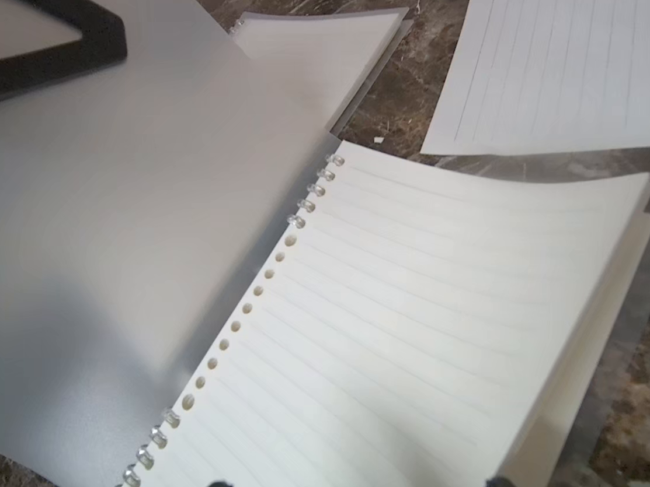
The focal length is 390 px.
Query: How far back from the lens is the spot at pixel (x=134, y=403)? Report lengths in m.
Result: The depth is 0.194 m.
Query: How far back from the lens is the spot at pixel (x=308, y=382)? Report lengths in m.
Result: The depth is 0.157 m.
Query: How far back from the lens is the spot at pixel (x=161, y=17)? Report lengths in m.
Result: The depth is 0.185 m.
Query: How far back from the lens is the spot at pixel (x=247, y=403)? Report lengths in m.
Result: The depth is 0.167 m.
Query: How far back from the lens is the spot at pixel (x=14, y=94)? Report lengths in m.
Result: The depth is 0.159 m.
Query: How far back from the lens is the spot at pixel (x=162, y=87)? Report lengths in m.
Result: The depth is 0.187 m.
